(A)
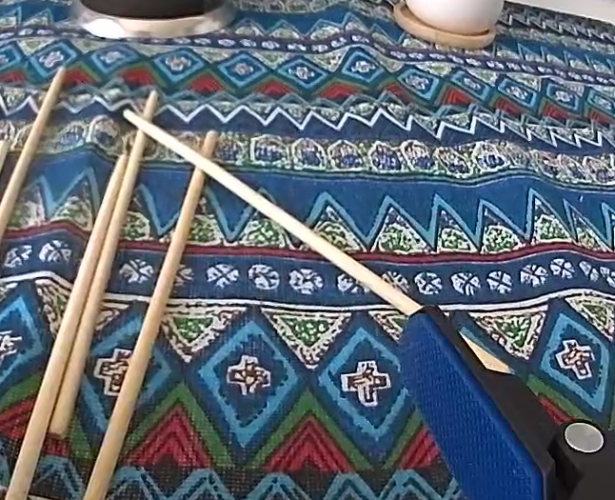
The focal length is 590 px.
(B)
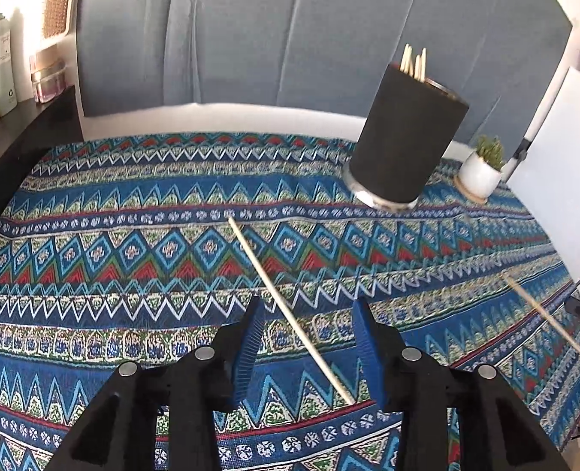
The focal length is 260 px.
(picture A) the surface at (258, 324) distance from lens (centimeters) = 18
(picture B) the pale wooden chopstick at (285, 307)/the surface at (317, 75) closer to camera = pale wooden chopstick at (285, 307)
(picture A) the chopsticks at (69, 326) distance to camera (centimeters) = 17
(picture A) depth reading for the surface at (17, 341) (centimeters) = 16
